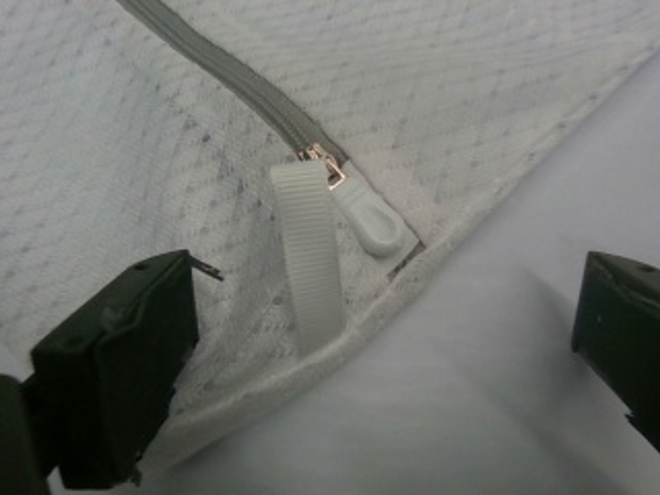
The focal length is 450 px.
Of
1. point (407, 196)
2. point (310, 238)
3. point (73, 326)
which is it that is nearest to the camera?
point (73, 326)

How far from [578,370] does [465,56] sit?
0.094 m

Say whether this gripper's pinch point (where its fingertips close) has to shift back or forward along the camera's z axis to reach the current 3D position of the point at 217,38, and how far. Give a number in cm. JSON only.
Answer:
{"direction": "forward", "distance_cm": 2.7}

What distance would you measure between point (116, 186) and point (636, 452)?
0.138 m

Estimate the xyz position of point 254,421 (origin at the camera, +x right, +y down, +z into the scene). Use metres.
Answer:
(-0.016, 0.038, 0.098)

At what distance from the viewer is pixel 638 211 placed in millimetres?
116

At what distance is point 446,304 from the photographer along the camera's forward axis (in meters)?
0.112

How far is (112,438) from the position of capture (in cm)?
6.4

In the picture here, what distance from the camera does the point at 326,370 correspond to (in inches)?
4.23

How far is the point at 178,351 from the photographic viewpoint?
3.32 inches

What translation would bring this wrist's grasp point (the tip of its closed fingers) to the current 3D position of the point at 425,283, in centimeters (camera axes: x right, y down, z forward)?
(1.2, 0.3, 0.1)

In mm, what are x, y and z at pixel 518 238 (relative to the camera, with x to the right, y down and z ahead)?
(50, -2, 116)

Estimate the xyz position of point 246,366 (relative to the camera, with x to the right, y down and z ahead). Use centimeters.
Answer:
(-1.7, 2.4, 9.3)

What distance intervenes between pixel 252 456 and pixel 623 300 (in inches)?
3.26

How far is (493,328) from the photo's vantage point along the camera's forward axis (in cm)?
11.0

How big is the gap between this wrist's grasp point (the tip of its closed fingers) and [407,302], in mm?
10

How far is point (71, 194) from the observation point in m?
0.107

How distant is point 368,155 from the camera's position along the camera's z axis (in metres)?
0.123

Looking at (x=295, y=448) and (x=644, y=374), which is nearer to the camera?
(x=644, y=374)

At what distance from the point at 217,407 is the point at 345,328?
0.035m

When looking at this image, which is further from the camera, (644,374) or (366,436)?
(366,436)

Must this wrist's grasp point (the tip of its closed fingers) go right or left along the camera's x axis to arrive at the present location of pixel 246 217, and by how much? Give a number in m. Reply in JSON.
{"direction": "left", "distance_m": 0.032}

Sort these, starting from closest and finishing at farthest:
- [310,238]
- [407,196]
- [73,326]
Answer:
[73,326], [310,238], [407,196]

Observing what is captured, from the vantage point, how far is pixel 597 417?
4.08 inches

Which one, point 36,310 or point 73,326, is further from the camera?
point 36,310

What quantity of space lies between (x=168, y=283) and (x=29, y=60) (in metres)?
0.106

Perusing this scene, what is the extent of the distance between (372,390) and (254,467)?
32mm
